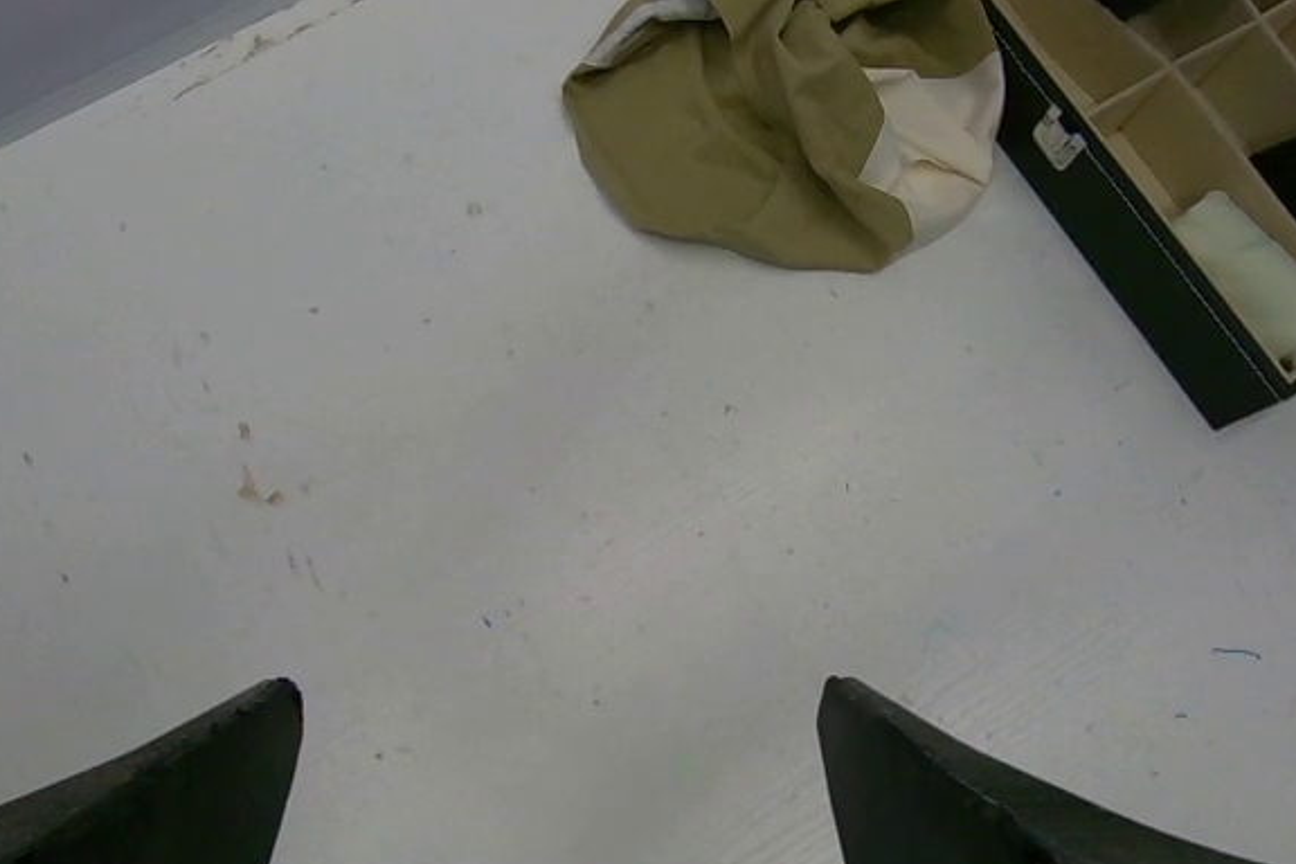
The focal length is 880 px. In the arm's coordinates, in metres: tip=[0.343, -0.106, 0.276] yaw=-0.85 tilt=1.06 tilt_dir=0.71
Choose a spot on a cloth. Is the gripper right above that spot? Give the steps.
Cloth: at (784, 131)
Spot straight below the gripper: (574, 721)
Error right in the image ≈ 0.105 m
Error up in the image ≈ 0.299 m
Image right, in the arm's axes = (cos(yaw), sin(yaw)) = (cos(-0.85), sin(-0.85)) = (0.660, -0.751)
Image up, in the arm's axes = (-sin(yaw), cos(yaw)) = (0.751, 0.660)
Move = error right * image right + error up * image up = 0.105 * (0.660, -0.751) + 0.299 * (0.751, 0.660) = (0.294, 0.118) m
Goal = tip + move = (0.343, -0.106) + (0.294, 0.118) = (0.637, 0.012) m
Length of the move = sqrt(0.294^2 + 0.118^2) = 0.317 m
Lined up (within 0.02 m)? 0.317 >= 0.02, so no
